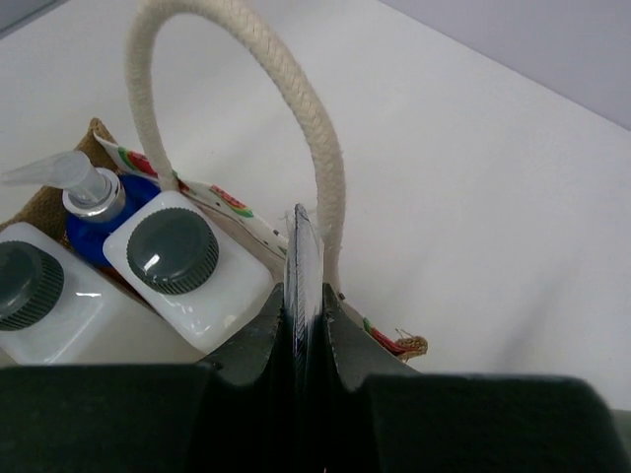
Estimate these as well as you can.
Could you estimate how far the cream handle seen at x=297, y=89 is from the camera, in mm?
About 109 millimetres.
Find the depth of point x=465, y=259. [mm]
Roughly 342 millimetres from the viewpoint.
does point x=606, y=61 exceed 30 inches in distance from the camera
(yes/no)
No
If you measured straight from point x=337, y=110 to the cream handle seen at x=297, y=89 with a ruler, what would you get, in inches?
Best guess: 12.8 inches.
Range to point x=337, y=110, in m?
Close to 0.418 metres.
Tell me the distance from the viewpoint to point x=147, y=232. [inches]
It's about 6.2 inches away.
